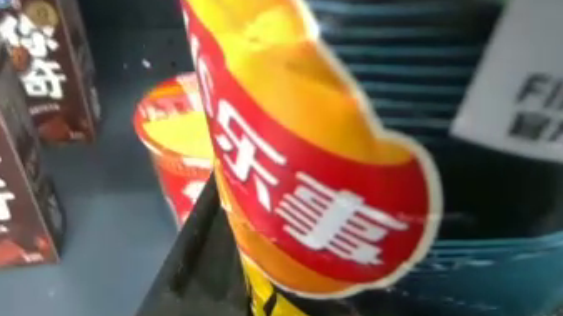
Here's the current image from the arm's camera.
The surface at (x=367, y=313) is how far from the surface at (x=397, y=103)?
The distance from the surface at (x=397, y=103) to the surface at (x=367, y=313) is 0.031 m.

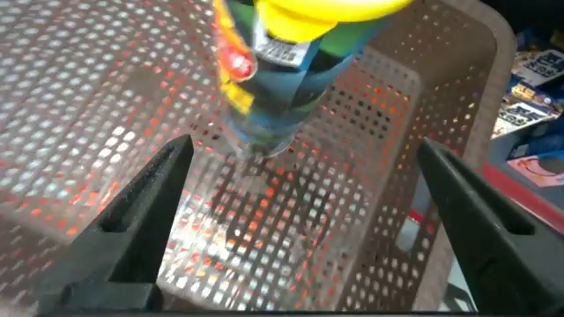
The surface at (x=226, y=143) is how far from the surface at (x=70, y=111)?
The distance from the surface at (x=70, y=111) to the surface at (x=226, y=143) is 0.149 m.

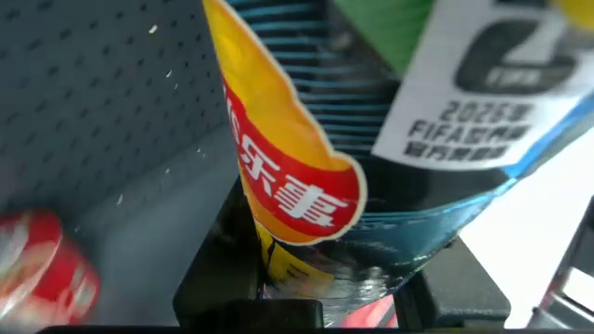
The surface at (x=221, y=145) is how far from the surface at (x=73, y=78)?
The distance from the surface at (x=73, y=78) to the surface at (x=221, y=145) is 0.219 m.

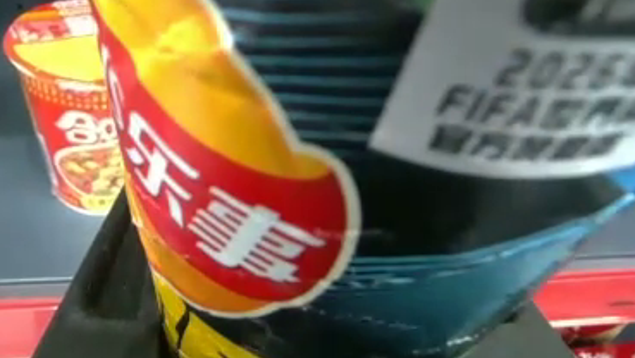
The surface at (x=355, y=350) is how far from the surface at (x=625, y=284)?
The distance from the surface at (x=625, y=284) to the surface at (x=355, y=350) is 0.421 m.

